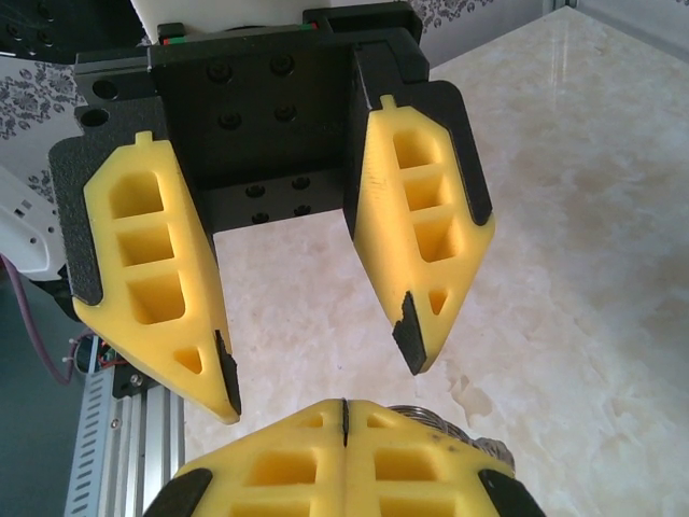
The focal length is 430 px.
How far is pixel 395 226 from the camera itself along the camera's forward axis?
10.3cm

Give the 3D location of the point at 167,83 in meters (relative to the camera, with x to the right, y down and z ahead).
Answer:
(-0.045, -0.046, 0.107)

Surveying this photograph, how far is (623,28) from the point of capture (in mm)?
610

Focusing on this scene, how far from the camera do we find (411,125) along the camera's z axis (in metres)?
0.11

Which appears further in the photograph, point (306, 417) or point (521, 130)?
point (521, 130)

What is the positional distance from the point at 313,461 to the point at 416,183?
0.07 metres

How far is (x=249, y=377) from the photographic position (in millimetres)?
446

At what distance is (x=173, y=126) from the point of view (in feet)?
0.38

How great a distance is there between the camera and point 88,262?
0.09 meters

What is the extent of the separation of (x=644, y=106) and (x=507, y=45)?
0.814 feet

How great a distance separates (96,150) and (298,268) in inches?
16.72

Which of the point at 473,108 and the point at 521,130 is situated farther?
the point at 473,108

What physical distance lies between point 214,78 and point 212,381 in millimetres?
76

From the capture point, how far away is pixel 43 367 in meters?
0.55

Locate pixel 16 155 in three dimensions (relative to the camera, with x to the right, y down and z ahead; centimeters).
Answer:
(-51.1, -16.7, 65.2)

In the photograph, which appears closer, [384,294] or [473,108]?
[384,294]

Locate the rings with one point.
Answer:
[426, 416]

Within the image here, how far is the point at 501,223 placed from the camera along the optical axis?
463 millimetres
